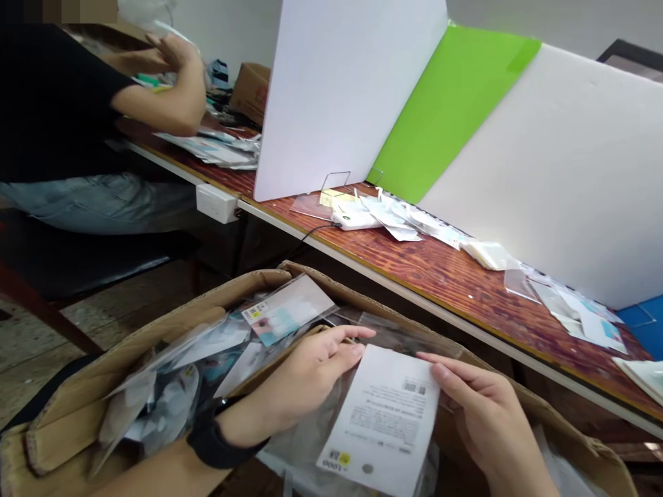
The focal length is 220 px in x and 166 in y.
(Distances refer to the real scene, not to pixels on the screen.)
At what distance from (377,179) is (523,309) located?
783 millimetres

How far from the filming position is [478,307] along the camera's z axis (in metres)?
0.424

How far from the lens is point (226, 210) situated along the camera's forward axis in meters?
0.529

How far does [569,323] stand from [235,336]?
75.9 centimetres

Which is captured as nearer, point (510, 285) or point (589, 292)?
point (510, 285)

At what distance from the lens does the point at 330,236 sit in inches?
19.19

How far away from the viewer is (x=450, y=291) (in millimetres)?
443

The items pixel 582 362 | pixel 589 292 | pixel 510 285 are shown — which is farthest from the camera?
pixel 589 292

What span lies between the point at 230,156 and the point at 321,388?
27.76 inches

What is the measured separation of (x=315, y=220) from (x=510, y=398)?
1.578 ft

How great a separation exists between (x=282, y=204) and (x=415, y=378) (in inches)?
19.77

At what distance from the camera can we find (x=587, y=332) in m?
0.454

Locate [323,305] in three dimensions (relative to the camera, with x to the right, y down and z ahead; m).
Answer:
(-0.011, 0.126, 0.366)

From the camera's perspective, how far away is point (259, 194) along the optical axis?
485mm

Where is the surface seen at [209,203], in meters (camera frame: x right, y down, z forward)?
(-0.265, -0.133, 0.524)

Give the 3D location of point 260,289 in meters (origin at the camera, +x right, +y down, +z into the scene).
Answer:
(-0.131, 0.102, 0.436)

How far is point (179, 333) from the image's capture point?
37.8 centimetres

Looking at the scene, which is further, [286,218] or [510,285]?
[510,285]

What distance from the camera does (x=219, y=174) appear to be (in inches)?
22.33

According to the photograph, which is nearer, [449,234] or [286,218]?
[286,218]

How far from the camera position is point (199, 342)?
1.187 feet

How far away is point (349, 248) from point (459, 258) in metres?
0.363

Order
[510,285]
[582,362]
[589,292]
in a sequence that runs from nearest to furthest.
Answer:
[582,362]
[510,285]
[589,292]
